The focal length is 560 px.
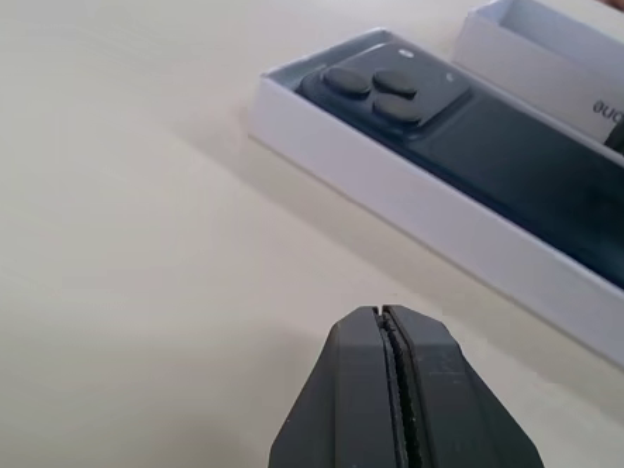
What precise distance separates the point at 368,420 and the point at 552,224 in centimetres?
10.7

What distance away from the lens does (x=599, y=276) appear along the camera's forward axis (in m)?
0.140

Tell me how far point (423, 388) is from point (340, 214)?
0.327ft

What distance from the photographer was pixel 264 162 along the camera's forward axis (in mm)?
173

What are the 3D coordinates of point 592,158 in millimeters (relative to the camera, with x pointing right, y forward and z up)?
(102, 201, 28)

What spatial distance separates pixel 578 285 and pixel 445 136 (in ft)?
0.202

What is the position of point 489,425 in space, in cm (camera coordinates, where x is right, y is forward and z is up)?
(2.1, 6.4, -2.3)

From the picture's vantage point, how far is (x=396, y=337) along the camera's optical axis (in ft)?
0.262

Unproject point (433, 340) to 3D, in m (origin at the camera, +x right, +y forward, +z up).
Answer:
(0.017, 0.077, -0.015)

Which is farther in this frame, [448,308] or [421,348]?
[448,308]

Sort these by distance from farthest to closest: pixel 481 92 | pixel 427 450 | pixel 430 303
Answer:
pixel 481 92 > pixel 430 303 > pixel 427 450

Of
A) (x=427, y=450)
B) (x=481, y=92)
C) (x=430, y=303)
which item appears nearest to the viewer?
(x=427, y=450)

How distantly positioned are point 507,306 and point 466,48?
0.609 feet

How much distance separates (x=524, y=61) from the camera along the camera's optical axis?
28.1 cm

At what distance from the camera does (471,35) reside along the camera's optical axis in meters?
0.290

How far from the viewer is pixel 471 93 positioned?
0.685 feet

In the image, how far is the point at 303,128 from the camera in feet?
0.557

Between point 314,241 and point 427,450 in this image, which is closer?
point 427,450

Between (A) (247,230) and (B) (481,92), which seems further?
(B) (481,92)

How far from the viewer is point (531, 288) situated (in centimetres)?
14.8

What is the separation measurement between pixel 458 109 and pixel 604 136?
12.2cm

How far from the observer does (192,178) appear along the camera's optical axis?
157 mm

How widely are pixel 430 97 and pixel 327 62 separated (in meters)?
0.037
